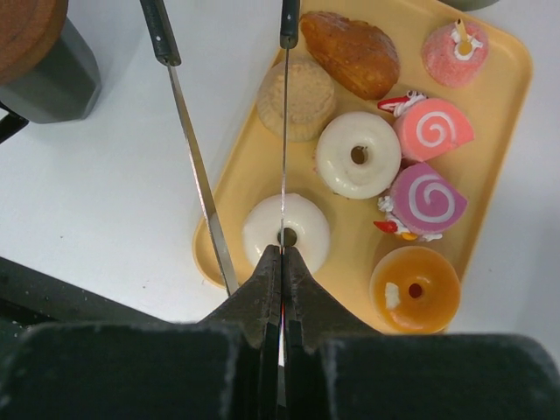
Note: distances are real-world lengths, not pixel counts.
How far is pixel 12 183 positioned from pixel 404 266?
12.62 inches

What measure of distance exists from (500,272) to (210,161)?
0.27 meters

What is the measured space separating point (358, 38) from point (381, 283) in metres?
0.20

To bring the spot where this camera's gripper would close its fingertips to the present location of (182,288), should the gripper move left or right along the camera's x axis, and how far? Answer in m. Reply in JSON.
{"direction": "left", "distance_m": 0.080}

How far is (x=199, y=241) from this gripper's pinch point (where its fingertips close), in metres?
0.17

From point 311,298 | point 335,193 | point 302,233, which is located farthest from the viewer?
point 335,193

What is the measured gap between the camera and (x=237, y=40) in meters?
0.33

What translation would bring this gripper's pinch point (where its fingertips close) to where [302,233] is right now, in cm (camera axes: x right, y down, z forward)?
(1.6, 0.1, 14.3)

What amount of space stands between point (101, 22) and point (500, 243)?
1.316ft

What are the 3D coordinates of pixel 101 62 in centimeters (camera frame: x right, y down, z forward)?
(-15.2, -12.6, 32.2)

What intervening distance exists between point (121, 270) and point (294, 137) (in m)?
0.18

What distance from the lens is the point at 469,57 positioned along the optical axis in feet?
1.02

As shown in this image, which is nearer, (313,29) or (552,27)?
(313,29)

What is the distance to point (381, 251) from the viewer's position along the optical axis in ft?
1.05

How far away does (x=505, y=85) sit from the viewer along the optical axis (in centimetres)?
34.6

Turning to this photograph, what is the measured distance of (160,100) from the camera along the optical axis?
32.2 centimetres

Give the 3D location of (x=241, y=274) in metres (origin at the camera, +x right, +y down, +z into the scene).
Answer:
(-0.031, 0.052, 0.308)

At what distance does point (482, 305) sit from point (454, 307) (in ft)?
0.20

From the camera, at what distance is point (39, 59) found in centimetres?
20.5

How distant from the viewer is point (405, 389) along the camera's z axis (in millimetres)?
31

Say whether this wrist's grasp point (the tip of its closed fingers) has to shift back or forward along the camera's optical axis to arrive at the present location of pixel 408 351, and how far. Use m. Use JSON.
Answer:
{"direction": "back", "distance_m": 0.117}

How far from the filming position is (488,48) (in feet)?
1.14

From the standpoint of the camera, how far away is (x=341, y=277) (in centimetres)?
31.4

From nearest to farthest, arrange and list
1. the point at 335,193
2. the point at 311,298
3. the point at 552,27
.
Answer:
1. the point at 311,298
2. the point at 335,193
3. the point at 552,27

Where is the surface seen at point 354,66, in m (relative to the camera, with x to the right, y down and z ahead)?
(0.063, -0.120, 0.314)

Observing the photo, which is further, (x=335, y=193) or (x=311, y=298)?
(x=335, y=193)
